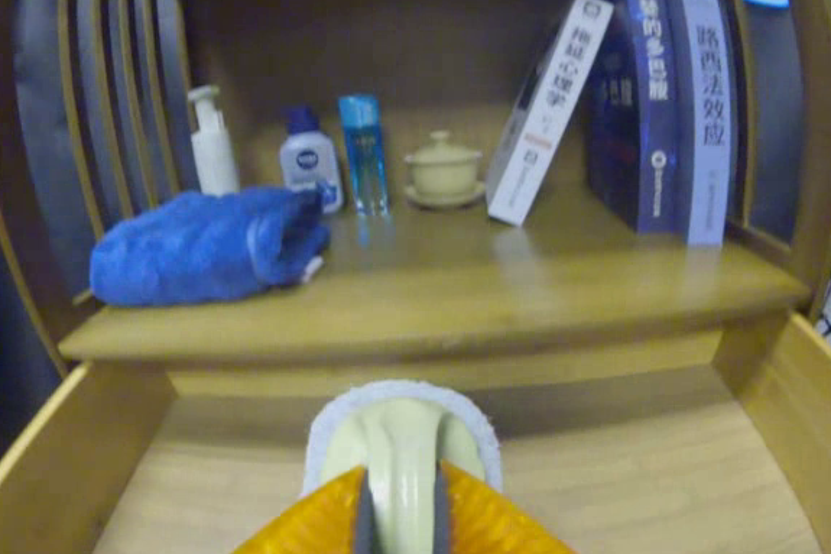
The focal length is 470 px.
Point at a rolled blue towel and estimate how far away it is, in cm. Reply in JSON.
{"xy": [205, 248], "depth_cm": 29.3}
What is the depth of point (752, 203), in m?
0.31
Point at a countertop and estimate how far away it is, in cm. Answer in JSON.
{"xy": [483, 295], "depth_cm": 29.3}
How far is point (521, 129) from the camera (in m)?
0.38
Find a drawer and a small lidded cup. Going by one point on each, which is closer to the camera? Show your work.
Drawer: at (49, 498), depth ≈ 20.9 cm
Small lidded cup: at (442, 169), depth ≈ 44.5 cm
Depths: 20.9 < 44.5
Closer: drawer
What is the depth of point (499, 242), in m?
0.38
